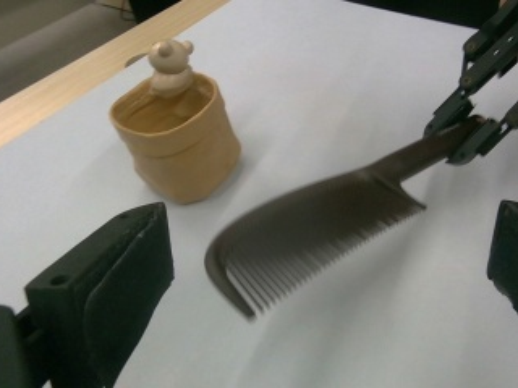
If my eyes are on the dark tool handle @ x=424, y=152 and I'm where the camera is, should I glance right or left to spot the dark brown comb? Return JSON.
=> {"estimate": "left"}
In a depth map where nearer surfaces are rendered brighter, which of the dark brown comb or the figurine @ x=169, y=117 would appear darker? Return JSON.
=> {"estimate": "the figurine"}
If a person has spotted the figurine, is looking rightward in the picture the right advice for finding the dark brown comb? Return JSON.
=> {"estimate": "yes"}
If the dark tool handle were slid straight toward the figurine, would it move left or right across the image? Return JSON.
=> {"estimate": "left"}
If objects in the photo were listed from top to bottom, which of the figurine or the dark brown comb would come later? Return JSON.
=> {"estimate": "the dark brown comb"}
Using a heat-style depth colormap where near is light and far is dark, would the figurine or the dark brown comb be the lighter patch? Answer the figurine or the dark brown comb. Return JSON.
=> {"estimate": "the dark brown comb"}
